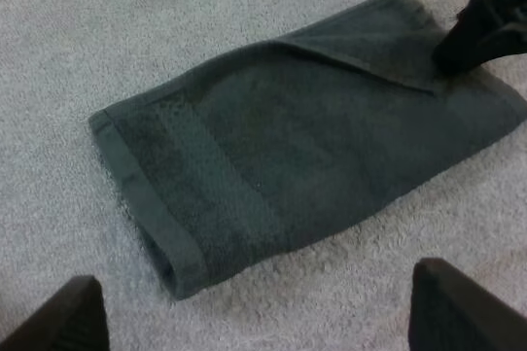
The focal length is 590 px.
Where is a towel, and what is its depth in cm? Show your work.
Location: (294, 161)
Endpoints: (272, 39), (357, 223)
Size in pixels = sqrt((357 - 272)^2 + (223 - 39)^2) = 203 px
True size: about 14.4 cm
Depth = focal length * true size / size in pixels = 590 * 14.4 / 203 = 41.9 cm
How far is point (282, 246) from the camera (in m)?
0.372
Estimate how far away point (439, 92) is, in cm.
43.9
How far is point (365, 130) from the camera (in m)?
0.423
